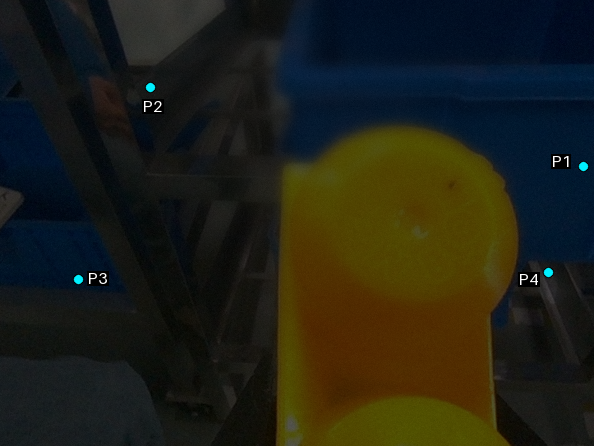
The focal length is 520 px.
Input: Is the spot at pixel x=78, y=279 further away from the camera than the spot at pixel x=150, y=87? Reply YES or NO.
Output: YES
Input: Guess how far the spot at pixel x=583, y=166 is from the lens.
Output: approx. 365 mm
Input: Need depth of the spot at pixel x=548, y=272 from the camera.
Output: approx. 1041 mm
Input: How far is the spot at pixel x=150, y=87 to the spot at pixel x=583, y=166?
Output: approx. 526 mm
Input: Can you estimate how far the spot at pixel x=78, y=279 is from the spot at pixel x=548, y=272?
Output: approx. 886 mm
